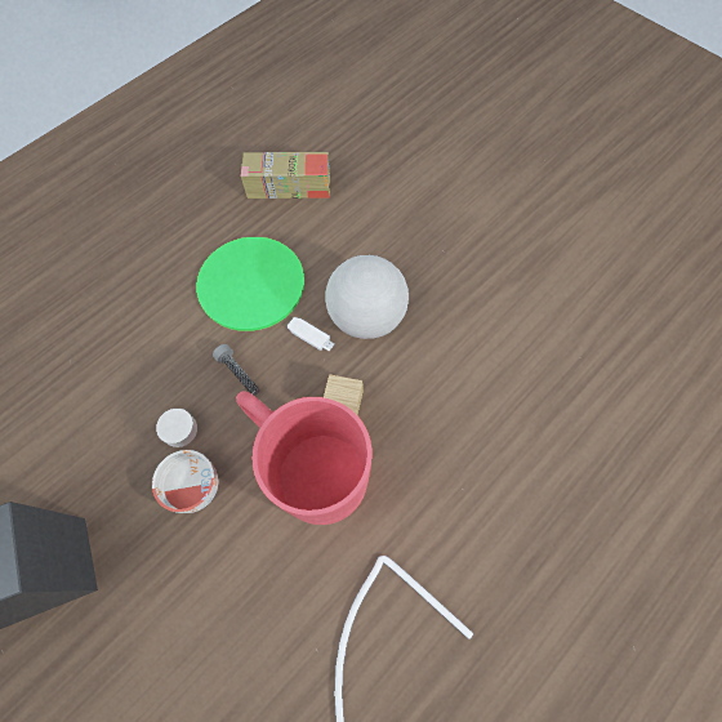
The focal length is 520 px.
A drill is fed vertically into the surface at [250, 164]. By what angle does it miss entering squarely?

~0 degrees

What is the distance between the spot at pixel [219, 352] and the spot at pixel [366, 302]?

~12.9 centimeters

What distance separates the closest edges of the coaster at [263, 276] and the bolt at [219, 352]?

~1.8 centimeters

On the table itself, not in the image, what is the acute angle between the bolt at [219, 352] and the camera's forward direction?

~40 degrees

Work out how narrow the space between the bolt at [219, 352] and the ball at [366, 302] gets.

~8.0 centimeters

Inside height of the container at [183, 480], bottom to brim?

~1.6 centimeters

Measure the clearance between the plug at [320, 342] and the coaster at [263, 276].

~0.8 centimeters

